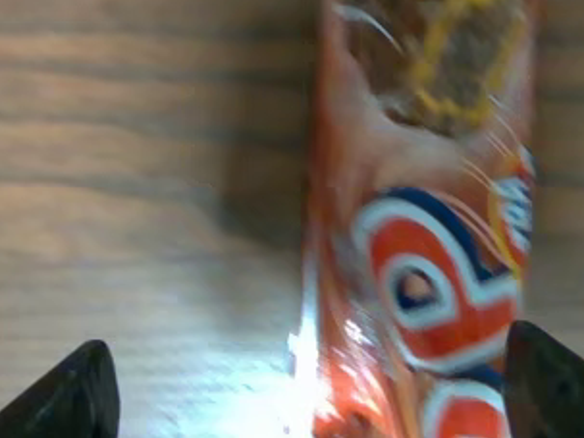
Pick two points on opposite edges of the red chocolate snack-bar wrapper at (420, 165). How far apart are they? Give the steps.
Physical span ≈ 3.9 cm
Edges: (313, 162), (533, 169)
Span in the image = √((533 − 313)² + (169 − 162)²) = 220 px
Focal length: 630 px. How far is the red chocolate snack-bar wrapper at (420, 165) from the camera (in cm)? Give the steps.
Depth = focal length × physical span / span in the image = 630 × 3.9 / 220 = 11.2 cm
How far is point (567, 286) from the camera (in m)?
0.13
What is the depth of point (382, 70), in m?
0.11
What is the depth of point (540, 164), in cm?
13.4
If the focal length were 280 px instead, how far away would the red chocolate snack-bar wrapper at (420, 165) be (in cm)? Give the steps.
Depth = focal length × physical span / span in the image = 280 × 3.9 / 220 = 5.0 cm
